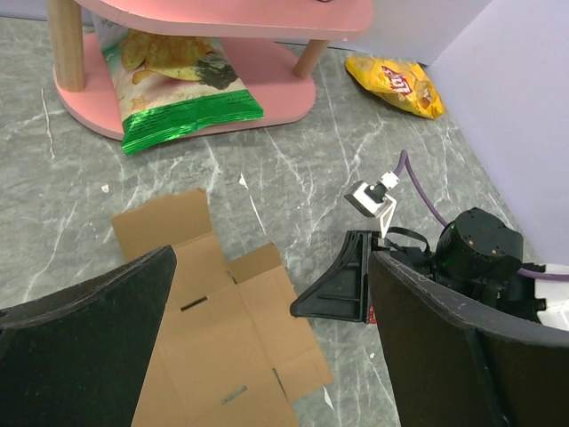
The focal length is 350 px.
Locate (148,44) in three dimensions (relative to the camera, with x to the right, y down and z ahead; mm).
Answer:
(-155, -197, 397)

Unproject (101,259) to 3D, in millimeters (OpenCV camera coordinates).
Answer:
(-197, 47, 375)

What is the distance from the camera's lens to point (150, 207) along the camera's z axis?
368 mm

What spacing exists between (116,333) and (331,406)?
1.240 ft

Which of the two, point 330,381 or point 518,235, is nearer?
point 518,235

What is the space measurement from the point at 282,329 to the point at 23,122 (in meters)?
0.388

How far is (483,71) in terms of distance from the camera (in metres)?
0.803

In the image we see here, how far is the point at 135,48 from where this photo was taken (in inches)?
15.68

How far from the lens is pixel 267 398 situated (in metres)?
0.382

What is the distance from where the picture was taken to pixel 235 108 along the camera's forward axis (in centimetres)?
44.8

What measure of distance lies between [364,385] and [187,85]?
0.427 meters

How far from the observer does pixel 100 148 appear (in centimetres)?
43.0

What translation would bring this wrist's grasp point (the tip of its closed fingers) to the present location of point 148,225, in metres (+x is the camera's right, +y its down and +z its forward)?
(-0.136, -0.007, 0.217)

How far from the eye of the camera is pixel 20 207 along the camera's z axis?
14.32 inches

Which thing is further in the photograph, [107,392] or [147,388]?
[147,388]

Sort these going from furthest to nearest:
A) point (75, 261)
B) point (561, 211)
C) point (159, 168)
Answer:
1. point (561, 211)
2. point (159, 168)
3. point (75, 261)

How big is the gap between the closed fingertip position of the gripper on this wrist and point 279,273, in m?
0.267

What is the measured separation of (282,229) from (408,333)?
0.390 metres

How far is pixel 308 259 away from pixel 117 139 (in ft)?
0.964

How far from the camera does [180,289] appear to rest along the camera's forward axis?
0.376 metres

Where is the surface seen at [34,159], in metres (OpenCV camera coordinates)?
(-0.283, -0.064, 0.390)

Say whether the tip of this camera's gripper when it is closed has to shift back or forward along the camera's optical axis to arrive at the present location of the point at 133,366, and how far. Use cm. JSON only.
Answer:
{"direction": "back", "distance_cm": 3.8}

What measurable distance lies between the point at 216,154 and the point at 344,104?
0.307m

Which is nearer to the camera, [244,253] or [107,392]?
[107,392]

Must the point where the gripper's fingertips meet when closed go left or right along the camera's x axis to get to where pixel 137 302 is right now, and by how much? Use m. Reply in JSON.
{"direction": "left", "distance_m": 0.042}

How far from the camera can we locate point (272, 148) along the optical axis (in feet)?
1.801

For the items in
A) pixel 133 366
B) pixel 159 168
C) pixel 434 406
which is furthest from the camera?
pixel 159 168
